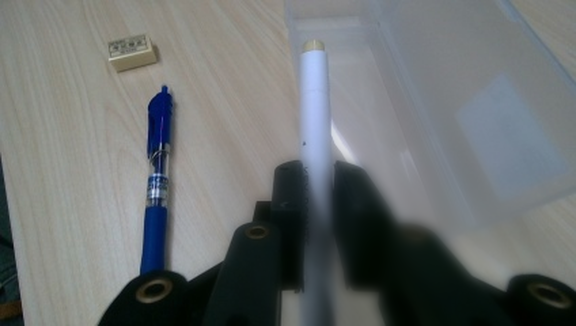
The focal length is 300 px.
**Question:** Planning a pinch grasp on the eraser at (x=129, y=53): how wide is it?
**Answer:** 0.03 metres.

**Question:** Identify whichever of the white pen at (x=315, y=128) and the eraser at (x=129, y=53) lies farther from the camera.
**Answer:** The eraser.

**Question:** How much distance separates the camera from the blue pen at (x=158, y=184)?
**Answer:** 0.17 metres.

